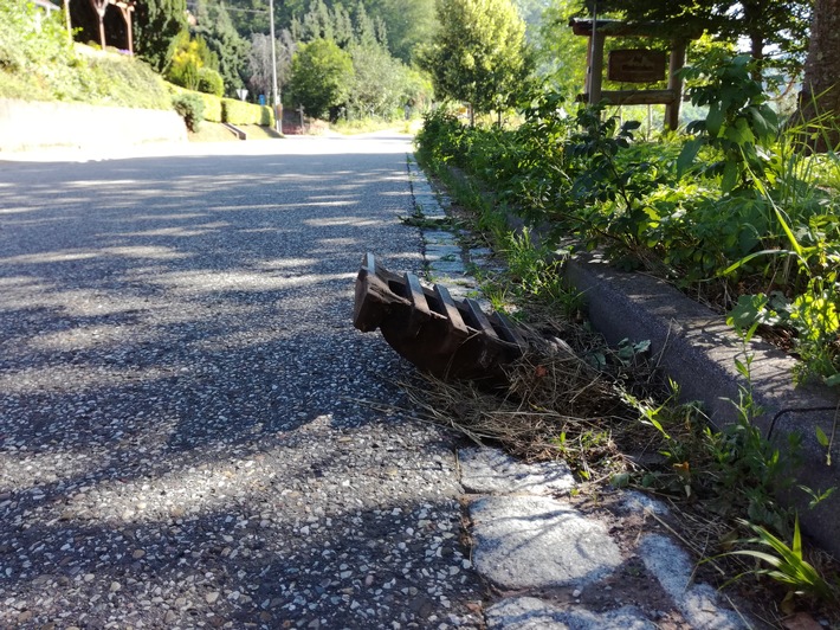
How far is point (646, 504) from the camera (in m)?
1.598
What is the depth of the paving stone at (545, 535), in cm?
144.2
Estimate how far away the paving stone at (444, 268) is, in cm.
402.7
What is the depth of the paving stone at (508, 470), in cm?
175.5
